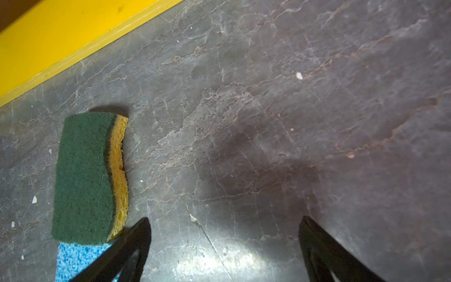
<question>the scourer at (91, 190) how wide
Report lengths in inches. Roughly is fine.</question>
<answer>3</answer>
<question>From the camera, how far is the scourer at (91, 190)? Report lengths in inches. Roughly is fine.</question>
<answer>6</answer>
